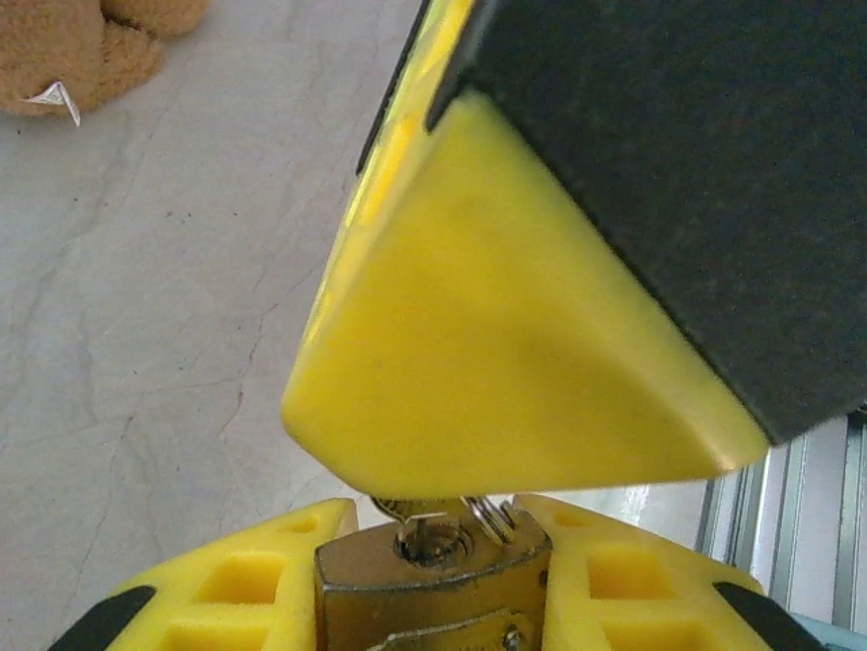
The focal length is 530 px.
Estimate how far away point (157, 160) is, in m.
0.323
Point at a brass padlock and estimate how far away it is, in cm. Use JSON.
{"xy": [434, 604], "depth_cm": 6.4}
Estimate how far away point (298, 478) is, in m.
0.257
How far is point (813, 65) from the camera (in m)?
0.030
